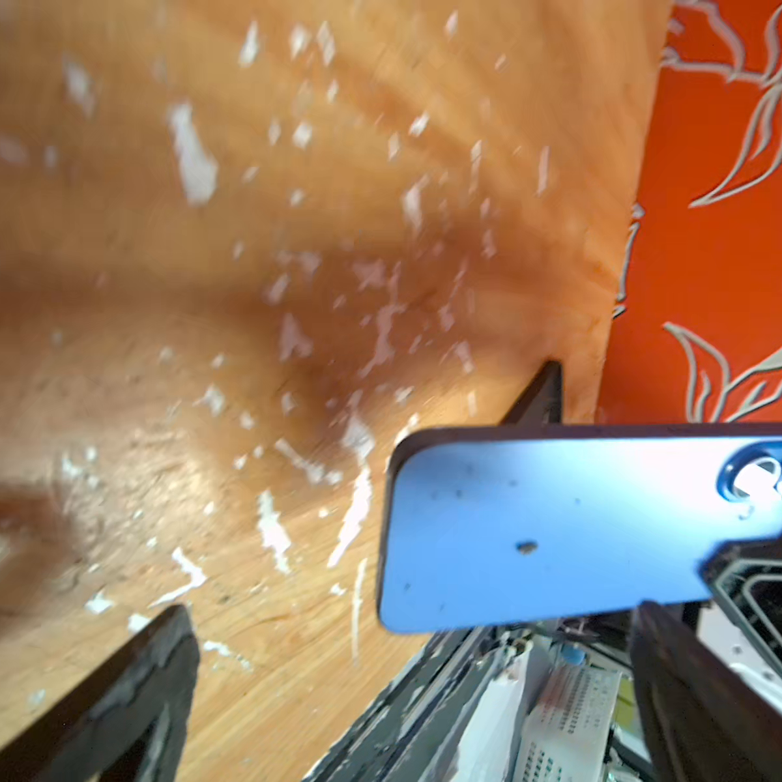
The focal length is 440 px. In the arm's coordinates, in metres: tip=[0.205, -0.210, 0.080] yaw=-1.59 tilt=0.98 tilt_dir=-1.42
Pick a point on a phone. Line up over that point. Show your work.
Phone: pixel (545, 522)
Going straight down, the gripper lands at: (208, 514)
Error right in the image: about 0.054 m
Error up in the image: about -0.001 m
Image right, in the arm's axes = (cos(yaw), sin(yaw)) = (cos(-1.59), sin(-1.59)) = (-0.019, -1.000)
Image up, in the arm's axes = (-sin(yaw), cos(yaw)) = (1.000, -0.019)
Move = error right * image right + error up * image up = 0.054 * (-0.019, -1.000) + (-0.001) * (1.000, -0.019) = (-0.002, -0.054) m
Target = tip + move = (0.205, -0.210) + (-0.002, -0.054) = (0.203, -0.264) m
Distance to move = sqrt((-0.002)^2 + (-0.054)^2) = 0.054 m
Lined up before moving (within 0.02 m)? 0.054 >= 0.02, so no
